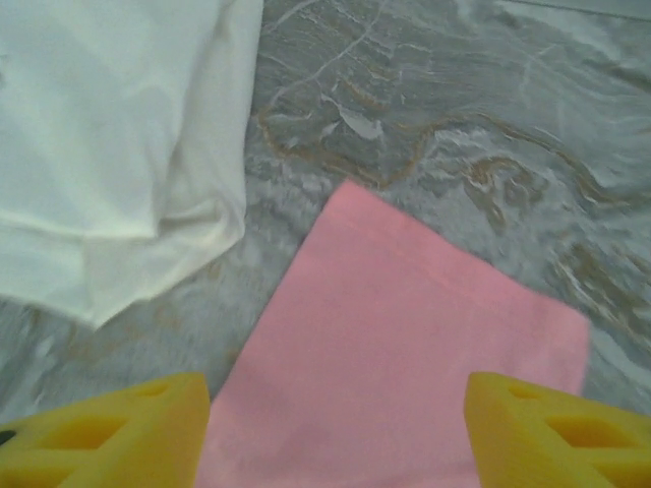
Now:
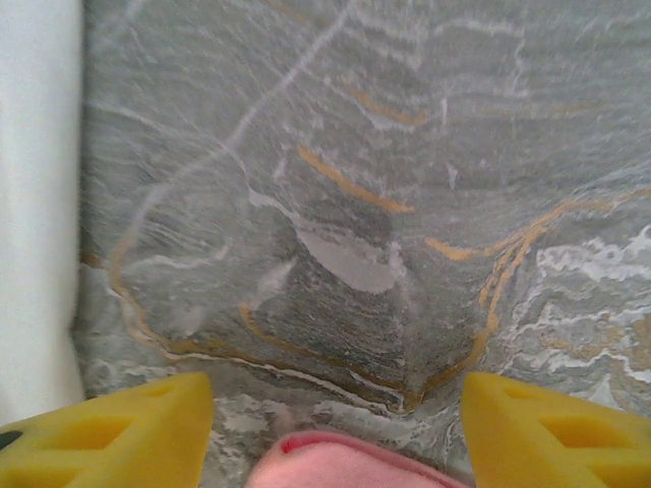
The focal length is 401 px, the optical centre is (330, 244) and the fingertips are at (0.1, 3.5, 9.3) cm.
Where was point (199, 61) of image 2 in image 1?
[305, 44]
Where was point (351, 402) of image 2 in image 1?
[357, 181]
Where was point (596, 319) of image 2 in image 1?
[458, 159]
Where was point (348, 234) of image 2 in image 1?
[360, 115]
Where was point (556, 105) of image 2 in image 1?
[443, 78]
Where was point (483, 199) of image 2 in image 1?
[414, 109]
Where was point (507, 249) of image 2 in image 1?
[423, 128]
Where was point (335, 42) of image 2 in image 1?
[359, 44]
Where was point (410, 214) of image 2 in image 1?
[385, 110]
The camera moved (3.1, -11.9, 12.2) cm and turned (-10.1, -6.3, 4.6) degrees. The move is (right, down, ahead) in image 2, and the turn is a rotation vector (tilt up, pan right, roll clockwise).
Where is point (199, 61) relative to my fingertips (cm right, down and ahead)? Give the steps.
Match in image 1: (305, 44)
Lens distortion: small
Corrected for the turn = (305, 44) rotated by (10.1, 6.3, -4.6) degrees = (328, -52)
Parallax in x = 328 - 199 = 129 px
Pixels from centre = 328 - 330 = -2 px
Depth = (focal length × move right - pixels from centre × move ahead) / parallax = (401 × 3.1 - (-2) × 12.2) / 129 = (1243.1 - (-24.4)) / 129 = 1267.5 / 129 = 9.8 cm
Right of the camera = (x - centre x) × depth / focal length = (199 - 330) × 9.8 / 401 = -3.2 cm
Down from the camera = (y - centre y) × depth / focal length = (61 - 244) × 9.8 / 401 = -4.5 cm
Offset = (right, down, depth) - fingertips = (-3.2, -4.5, 9.8) - (0.1, 3.5, 9.3) = (-3.3, -8.0, 0.5) cm
Between the fingers? no
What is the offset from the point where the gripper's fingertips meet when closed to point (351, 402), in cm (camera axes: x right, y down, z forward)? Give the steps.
Match in image 1: (357, 181)
Lens distortion: small
Corrected for the turn = (357, 181) rotated by (10.1, 6.3, -4.6) degrees = (396, 100)
Parallax in y = 100 - 402 = -302 px
Pixels from centre = 100 - 244 = -144 px
Depth = (focal length × move down - pixels from centre × move ahead) / parallax = (401 × (-11.9) - (-144) × 12.2) / (-302) = (-4771.9 - (-1756.8)) / (-302) = -3015.1 / (-302) = 10.0 cm
Right of the camera = (x - centre x) × depth / focal length = (351 - 330) × 10.0 / 401 = 0.5 cm
Down from the camera = (y - centre y) × depth / focal length = (402 - 244) × 10.0 / 401 = 3.9 cm
Offset = (right, down, depth) - fingertips = (0.5, 3.9, 10.0) - (0.1, 3.5, 9.3) = (0.4, 0.4, 0.7) cm
Between the fingers? yes
